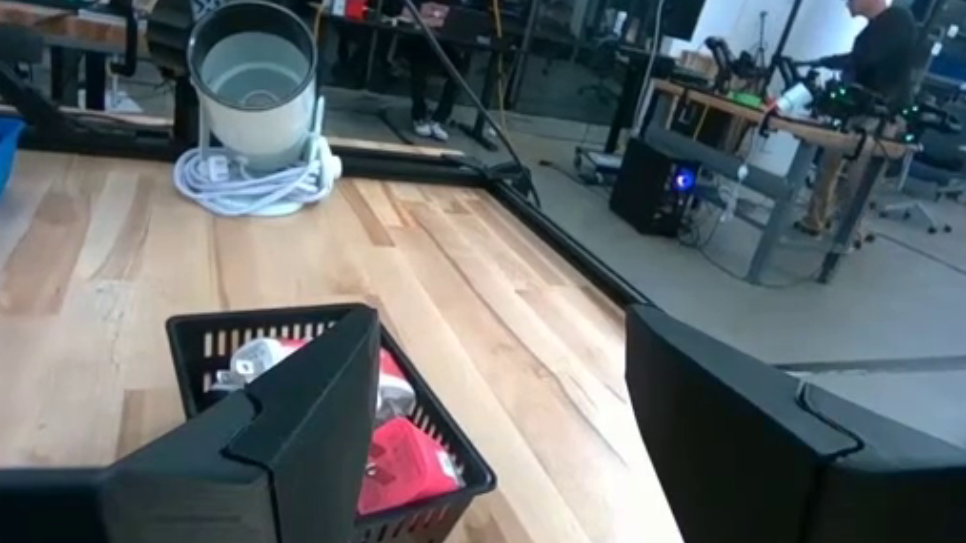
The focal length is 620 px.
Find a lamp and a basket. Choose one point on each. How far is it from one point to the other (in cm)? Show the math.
Lamp: at (271, 172), depth ≈ 62.0 cm
Basket: at (402, 534), depth ≈ 25.4 cm
Difference across the image ≈ 25.0 cm
Depth difference = 62.0 - 25.4 = 36.6 cm
Distance = √(difference across the image² + depth difference²) = √(25.0² + 36.6²) = 44.3 cm
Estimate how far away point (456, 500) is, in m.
0.257
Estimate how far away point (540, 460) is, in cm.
36.2
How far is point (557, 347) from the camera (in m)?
0.488
